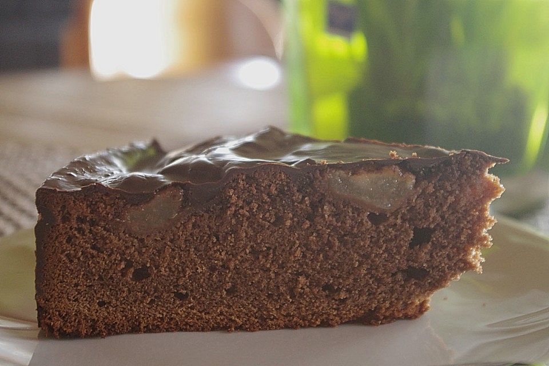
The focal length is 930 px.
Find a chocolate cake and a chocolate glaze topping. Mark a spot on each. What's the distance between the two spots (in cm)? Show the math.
Chocolate cake: at (255, 234), depth ~ 23.8 cm
Chocolate glaze topping: at (234, 158), depth ~ 23.6 cm
Difference in the image plane ~ 2.0 cm
Depth difference = 23.8 - 23.6 = 0.2 cm
Straight-line distance = sqrt(difference in the image plane**2 + depth difference**2) = sqrt(2.0**2 + 0.2**2) = 2.0 cm
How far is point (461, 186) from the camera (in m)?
0.236
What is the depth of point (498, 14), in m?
0.274
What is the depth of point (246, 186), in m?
0.232
